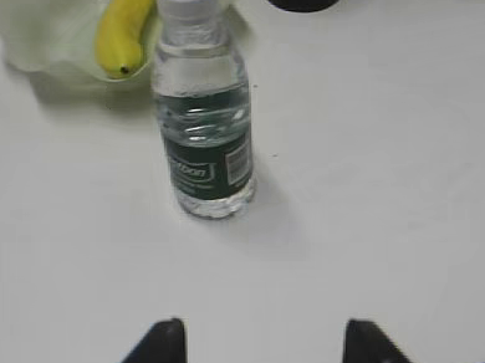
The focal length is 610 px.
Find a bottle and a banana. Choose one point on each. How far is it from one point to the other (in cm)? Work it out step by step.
Bottle: pixel (200, 82), depth ≈ 33.1 cm
Banana: pixel (117, 42), depth ≈ 45.5 cm
Gap in the image plane ≈ 8.9 cm
Depth gap = 45.5 - 33.1 = 12.4 cm
Straight-line distance = √(gap in the image plane² + depth gap²) = √(8.9² + 12.4²) = 15.3 cm
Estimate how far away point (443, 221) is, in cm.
41.5
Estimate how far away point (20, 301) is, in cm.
38.9
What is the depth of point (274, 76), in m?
0.509
